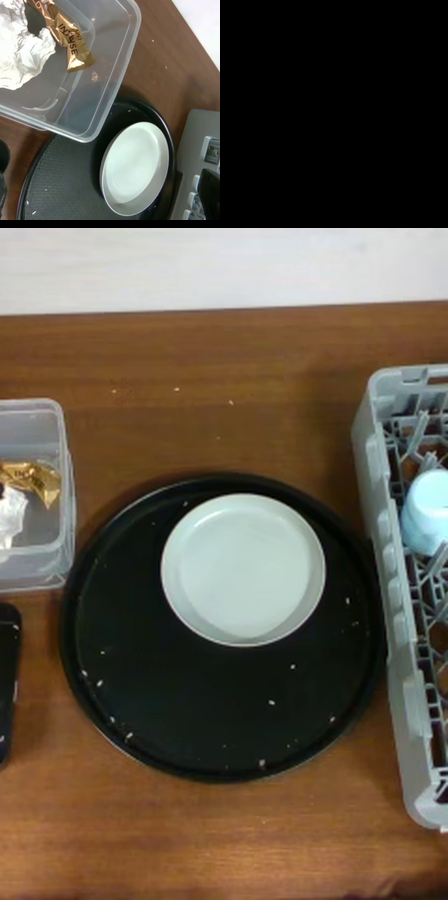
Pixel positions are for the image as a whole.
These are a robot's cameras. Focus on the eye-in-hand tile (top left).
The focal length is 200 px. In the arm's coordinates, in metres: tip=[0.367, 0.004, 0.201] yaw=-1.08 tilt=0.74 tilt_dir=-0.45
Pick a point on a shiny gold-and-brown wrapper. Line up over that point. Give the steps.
Shiny gold-and-brown wrapper: at (63, 36)
Going straight down, the gripper lands at: (8, 128)
Gap right in the image ≈ 0.067 m
Gap up in the image ≈ 0.128 m
Image right, in the arm's axes = (cos(yaw), sin(yaw)) = (cos(-1.08), sin(-1.08)) = (0.471, -0.882)
Image up, in the arm's axes = (-sin(yaw), cos(yaw)) = (0.882, 0.471)
Move = gap right × image right + gap up × image up = 0.067 × (0.471, -0.882) + 0.128 × (0.882, 0.471) = (0.144, 0.001) m
Goal = tip + move = (0.367, 0.004) + (0.144, 0.001) = (0.511, 0.005) m
Length of the move = √(0.144² + 0.001²) = 0.144 m
Already lined up (within 0.02 m)? 0.144 ≥ 0.02, so no
